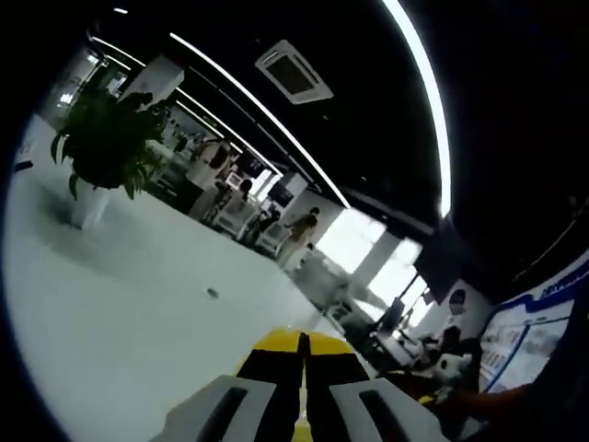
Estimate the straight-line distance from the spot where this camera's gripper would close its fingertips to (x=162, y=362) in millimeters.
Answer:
296

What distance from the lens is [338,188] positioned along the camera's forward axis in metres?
5.250

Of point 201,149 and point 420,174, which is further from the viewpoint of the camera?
point 420,174

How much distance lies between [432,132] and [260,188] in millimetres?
6272

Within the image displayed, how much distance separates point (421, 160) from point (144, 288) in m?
3.011

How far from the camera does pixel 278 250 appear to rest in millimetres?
3479

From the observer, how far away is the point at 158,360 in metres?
0.211

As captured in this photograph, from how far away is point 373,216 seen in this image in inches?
218.36

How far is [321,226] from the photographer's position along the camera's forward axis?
20.875ft

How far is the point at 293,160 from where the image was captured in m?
5.820

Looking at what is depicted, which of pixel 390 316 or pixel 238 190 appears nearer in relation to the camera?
pixel 390 316

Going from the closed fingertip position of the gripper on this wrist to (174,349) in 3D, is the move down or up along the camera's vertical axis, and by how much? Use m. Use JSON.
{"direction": "down", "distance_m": 0.151}

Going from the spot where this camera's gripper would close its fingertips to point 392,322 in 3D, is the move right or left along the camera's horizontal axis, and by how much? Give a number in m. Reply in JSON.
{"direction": "right", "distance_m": 0.552}

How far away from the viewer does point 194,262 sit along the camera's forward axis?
1.953 ft

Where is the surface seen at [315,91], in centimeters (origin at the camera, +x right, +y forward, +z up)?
(12.9, 179.6, 175.7)

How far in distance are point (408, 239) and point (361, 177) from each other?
218.1 centimetres

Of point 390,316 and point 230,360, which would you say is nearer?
point 230,360

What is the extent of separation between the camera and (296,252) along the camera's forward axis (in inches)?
171.60

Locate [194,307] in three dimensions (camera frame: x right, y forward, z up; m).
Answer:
(-0.274, 0.413, -0.166)

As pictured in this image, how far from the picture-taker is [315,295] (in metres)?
1.636

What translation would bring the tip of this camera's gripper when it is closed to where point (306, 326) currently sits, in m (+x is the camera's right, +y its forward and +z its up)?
(0.014, 0.653, -0.314)

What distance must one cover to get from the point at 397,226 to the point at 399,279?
153.0cm

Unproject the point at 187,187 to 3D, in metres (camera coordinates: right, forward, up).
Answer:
(-1.544, 2.170, 0.707)

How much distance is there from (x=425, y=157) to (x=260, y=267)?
2.478 metres

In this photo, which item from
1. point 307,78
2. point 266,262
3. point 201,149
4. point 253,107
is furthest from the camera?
point 253,107

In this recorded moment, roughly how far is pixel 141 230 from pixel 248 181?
2533mm

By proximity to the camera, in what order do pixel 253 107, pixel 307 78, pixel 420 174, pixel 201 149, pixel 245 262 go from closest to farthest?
pixel 245 262
pixel 307 78
pixel 201 149
pixel 420 174
pixel 253 107
